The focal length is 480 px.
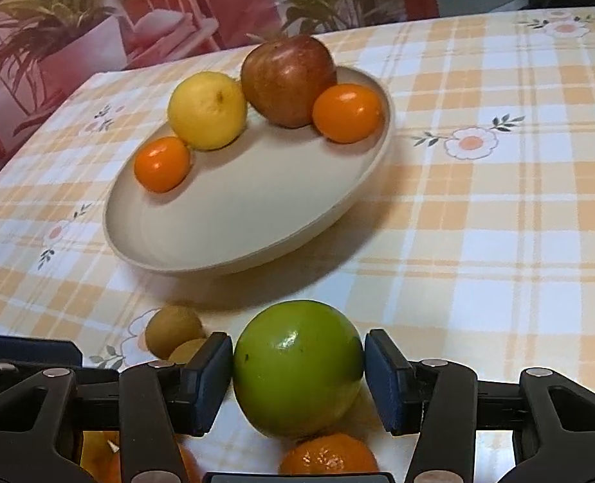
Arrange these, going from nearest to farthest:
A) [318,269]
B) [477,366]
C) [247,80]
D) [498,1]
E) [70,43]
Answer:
1. [477,366]
2. [318,269]
3. [247,80]
4. [70,43]
5. [498,1]

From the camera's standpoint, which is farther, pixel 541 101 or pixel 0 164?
pixel 0 164

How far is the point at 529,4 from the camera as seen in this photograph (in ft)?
4.035

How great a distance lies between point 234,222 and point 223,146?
3.08 inches

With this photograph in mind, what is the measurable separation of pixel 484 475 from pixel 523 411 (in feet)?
0.271

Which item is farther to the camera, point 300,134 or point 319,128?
point 300,134

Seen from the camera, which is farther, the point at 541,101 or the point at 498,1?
the point at 498,1

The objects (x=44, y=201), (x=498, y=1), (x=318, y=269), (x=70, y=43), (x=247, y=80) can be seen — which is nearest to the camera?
(x=318, y=269)

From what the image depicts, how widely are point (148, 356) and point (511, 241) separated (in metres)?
0.190

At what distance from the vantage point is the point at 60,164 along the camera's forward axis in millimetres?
459

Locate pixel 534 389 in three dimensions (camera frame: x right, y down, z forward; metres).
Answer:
(0.045, 0.028, 0.081)

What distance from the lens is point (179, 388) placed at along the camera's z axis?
0.331 ft

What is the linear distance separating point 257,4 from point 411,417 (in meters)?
0.820

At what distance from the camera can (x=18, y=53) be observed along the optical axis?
0.594 metres

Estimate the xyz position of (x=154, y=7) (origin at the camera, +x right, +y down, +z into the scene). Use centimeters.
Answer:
(-22.8, -37.2, 67.8)

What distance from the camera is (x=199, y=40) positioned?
750 millimetres

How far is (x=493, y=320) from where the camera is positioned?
186 millimetres

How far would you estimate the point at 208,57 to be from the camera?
516 mm

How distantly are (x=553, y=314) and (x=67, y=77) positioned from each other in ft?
2.377

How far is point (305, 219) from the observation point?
10.33 inches

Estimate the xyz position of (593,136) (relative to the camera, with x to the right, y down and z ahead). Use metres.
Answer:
(0.167, -0.058, 0.229)

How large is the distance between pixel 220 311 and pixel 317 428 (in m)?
0.120

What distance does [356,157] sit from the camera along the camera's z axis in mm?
282
